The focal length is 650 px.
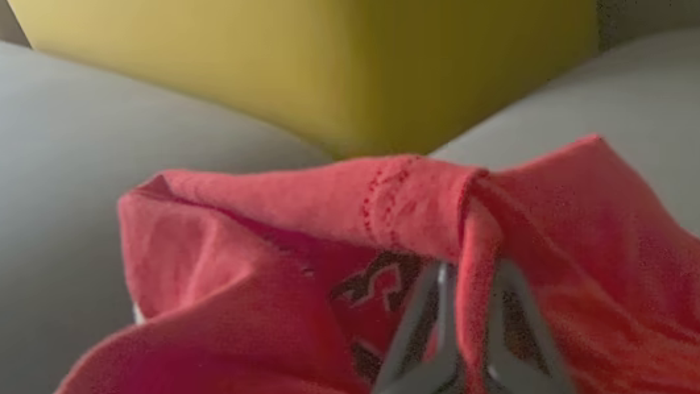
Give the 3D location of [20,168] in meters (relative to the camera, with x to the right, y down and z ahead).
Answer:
(-0.289, -0.025, 0.632)

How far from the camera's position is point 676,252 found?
5.26 inches

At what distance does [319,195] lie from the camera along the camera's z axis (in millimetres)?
137

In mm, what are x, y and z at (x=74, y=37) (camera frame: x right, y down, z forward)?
(-431, -254, 1125)

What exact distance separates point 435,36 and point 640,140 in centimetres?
25.1

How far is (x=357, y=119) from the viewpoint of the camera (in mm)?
615

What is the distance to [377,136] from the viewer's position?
0.617 metres

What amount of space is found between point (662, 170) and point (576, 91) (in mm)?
160

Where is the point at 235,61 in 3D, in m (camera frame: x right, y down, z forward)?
(-0.118, -0.144, 0.724)

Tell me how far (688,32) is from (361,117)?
0.321 metres

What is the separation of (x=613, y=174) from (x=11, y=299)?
447mm

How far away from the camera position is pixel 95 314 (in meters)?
0.481

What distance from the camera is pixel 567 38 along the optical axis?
0.667 m

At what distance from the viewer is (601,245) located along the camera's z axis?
12.8 centimetres

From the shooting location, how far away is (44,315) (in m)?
0.472

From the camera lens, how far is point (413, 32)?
0.568 metres
